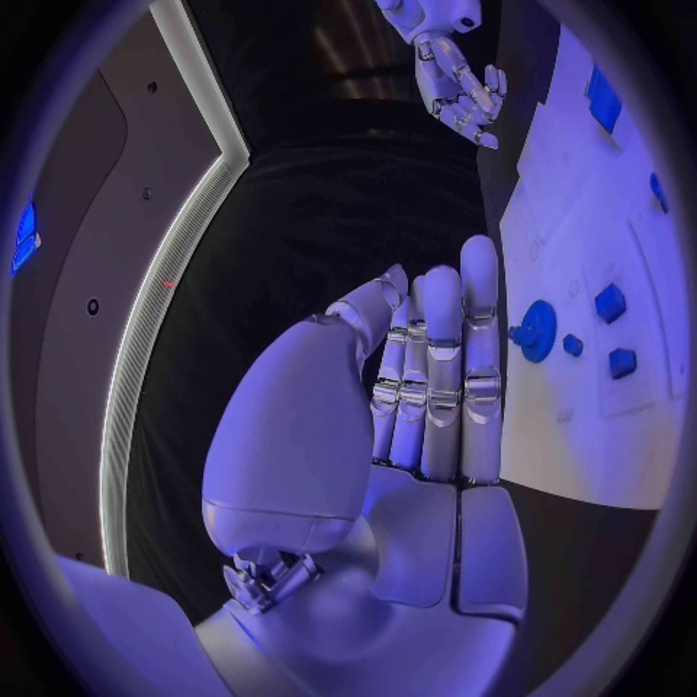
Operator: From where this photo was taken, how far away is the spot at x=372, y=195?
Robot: The depth is 84.2 cm.
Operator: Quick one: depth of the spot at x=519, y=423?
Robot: Maybe 18.8 cm.
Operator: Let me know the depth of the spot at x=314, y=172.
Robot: Looks like 100.2 cm.
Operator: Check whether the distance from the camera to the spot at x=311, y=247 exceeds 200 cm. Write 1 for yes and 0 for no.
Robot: 0
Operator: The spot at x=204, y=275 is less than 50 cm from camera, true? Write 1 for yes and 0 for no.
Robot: 0
